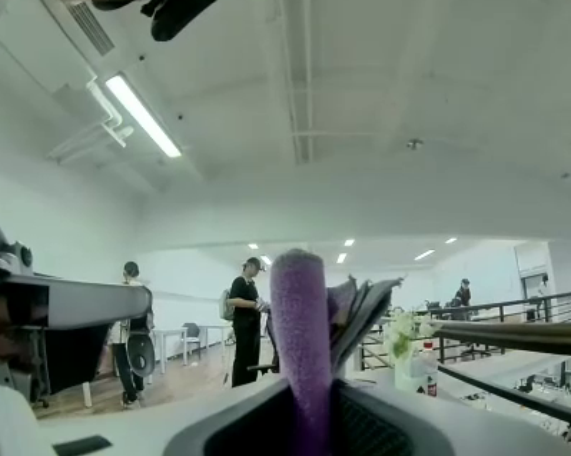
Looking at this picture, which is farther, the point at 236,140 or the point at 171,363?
the point at 171,363

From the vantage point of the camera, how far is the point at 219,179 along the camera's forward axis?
3636 millimetres

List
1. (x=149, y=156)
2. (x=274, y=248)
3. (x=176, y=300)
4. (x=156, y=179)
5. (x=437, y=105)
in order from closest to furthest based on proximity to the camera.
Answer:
(x=437, y=105)
(x=149, y=156)
(x=156, y=179)
(x=176, y=300)
(x=274, y=248)

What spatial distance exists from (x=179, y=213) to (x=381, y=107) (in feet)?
11.343

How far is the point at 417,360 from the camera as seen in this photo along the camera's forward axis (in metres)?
0.492

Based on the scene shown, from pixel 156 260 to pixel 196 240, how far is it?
4.527 feet

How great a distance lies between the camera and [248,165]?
362.6 centimetres

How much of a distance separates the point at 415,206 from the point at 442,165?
0.988 meters

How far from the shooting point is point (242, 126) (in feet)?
9.456

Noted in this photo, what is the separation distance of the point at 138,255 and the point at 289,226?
2.780 meters

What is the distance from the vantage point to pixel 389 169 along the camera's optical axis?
3261 mm

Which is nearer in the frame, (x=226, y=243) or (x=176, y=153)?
(x=176, y=153)

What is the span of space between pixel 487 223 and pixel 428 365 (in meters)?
3.788

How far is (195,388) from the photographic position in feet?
8.323

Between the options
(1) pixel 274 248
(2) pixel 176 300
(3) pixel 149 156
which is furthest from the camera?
(1) pixel 274 248

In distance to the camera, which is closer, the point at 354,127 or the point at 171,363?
the point at 354,127

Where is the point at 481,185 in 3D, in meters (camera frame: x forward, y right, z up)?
(2.936, 3.373, 0.921)

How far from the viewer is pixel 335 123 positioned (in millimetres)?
2914

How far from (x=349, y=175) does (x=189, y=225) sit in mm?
2699

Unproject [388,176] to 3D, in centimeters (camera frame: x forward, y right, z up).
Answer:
(323.8, 161.8, 87.2)

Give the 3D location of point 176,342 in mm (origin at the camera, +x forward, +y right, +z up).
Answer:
(4193, -2528, -2460)

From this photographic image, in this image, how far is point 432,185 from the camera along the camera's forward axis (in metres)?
3.093

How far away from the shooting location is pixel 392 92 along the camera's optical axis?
7.604ft
